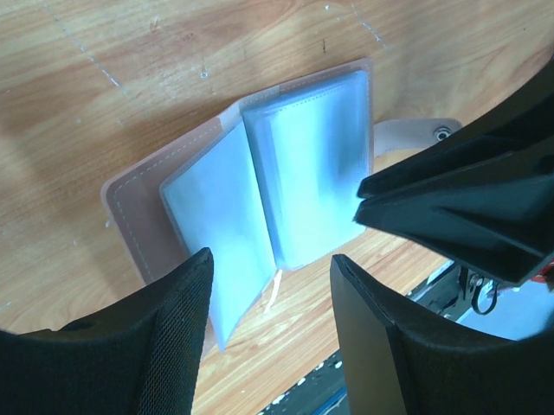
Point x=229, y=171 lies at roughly 0.17 meters from the camera.
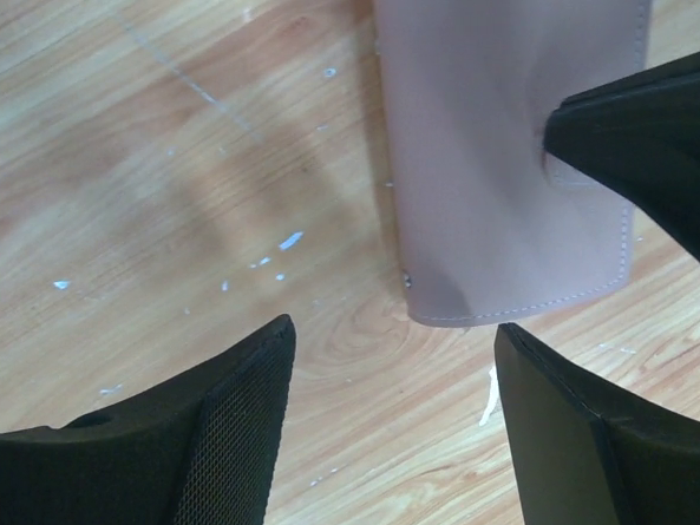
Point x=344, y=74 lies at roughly 0.16 meters from the camera.
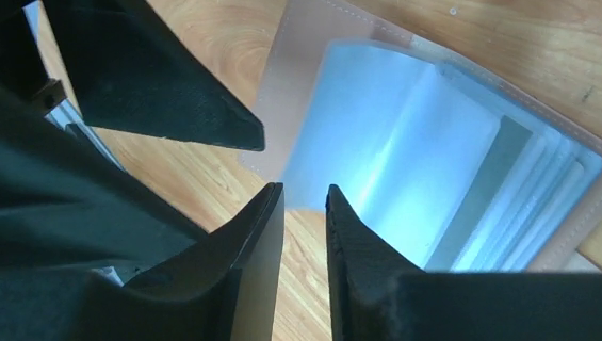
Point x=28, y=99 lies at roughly 0.16 meters from the camera.
